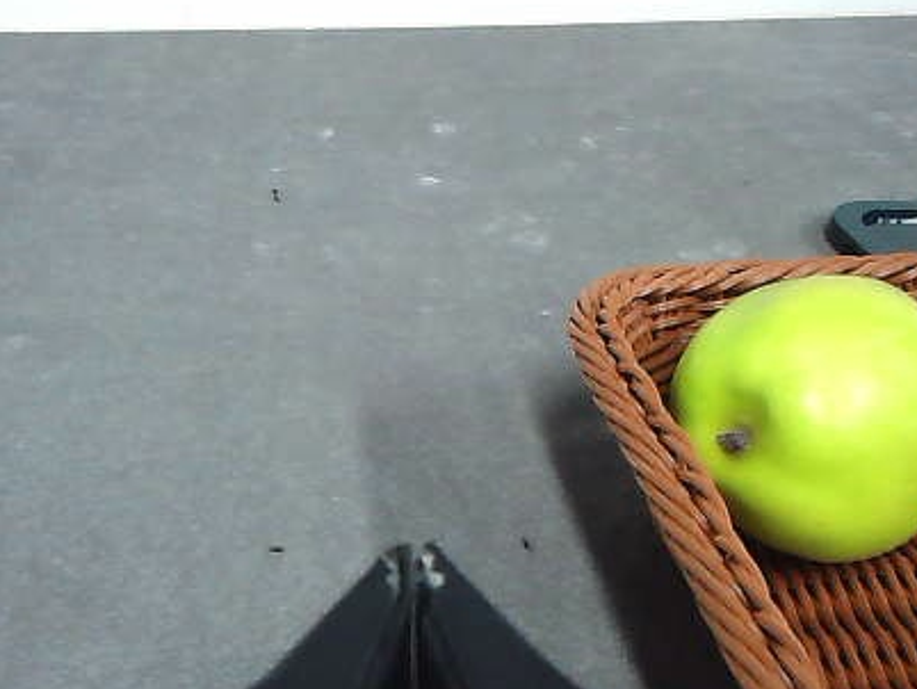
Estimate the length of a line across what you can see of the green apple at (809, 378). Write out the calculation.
Physical span: about 7.2 cm
Endpoints: (750, 292), (916, 532)
Apparent span = sqrt((916 - 750)^2 + (532 - 292)^2) = 292 px
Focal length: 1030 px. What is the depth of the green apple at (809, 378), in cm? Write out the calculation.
Depth = focal length * physical span / apparent span = 1030 * 7.2 / 292 = 25.4 cm
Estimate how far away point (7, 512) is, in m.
0.315
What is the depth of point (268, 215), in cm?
48.9
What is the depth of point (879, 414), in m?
0.244
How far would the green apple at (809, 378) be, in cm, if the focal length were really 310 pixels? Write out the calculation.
Depth = focal length * physical span / apparent span = 310 * 7.2 / 292 = 7.6 cm
